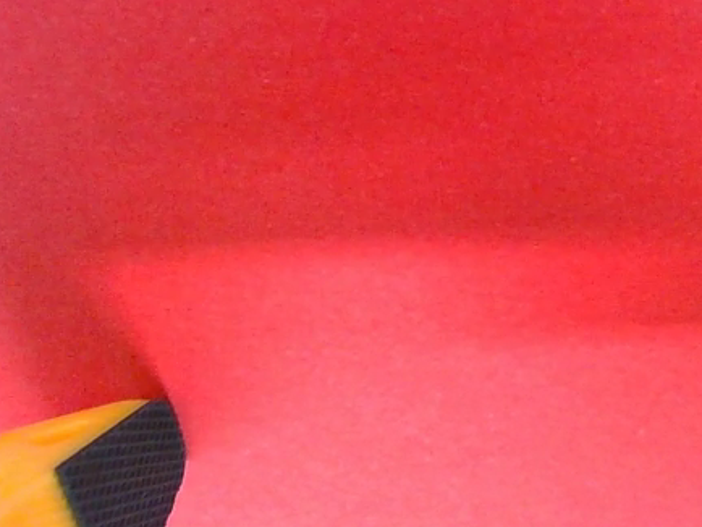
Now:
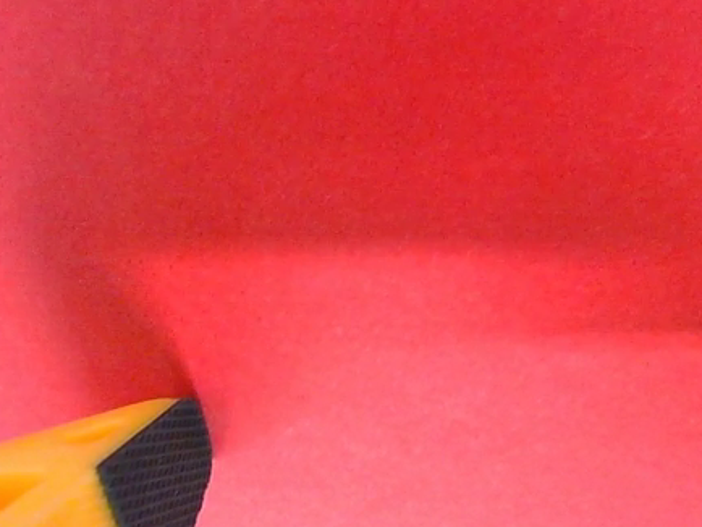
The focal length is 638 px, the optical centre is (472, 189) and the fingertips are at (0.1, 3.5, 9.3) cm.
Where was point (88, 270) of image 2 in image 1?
[47, 278]
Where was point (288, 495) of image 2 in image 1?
[266, 497]
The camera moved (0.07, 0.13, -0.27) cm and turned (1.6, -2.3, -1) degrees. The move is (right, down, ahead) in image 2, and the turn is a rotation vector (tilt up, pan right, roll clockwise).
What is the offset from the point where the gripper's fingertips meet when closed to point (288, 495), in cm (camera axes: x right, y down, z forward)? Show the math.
In image 1: (266, 497)
Lens distortion: small
Corrected for the turn = (266, 497) rotated by (-1.6, 2.3, 1) degrees = (286, 512)
Parallax in y = 512 - 495 = 17 px
Pixels from centre = 512 - 189 = 323 px
Depth = (focal length * move down - pixels from centre * move ahead) / parallax = (638 * 0.13 - 323 * (-0.27)) / 17 = (82.94 - (-87.21)) / 17 = 170.15 / 17 = 10.0 cm
Right of the camera = (x - centre x) * depth / focal length = (288 - 472) * 10.0 / 638 = -2.9 cm
Down from the camera = (y - centre y) * depth / focal length = (495 - 189) * 10.0 / 638 = 4.8 cm
Offset = (right, down, depth) - fingertips = (-2.9, 4.8, 10.0) - (0.1, 3.5, 9.3) = (-3.0, 1.3, 0.7) cm
Between the fingers? maybe
